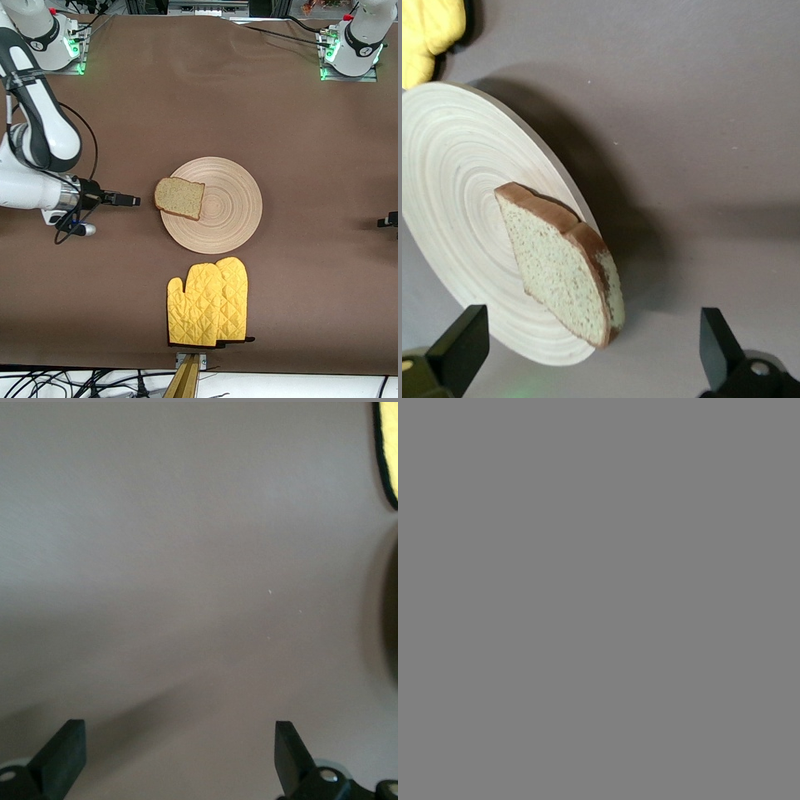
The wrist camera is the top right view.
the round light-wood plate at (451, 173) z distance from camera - 36.7 centimeters
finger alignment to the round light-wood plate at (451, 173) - 16.1 centimeters to the left and 4.6 centimeters up
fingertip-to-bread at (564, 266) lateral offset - 2.8 centimeters to the left
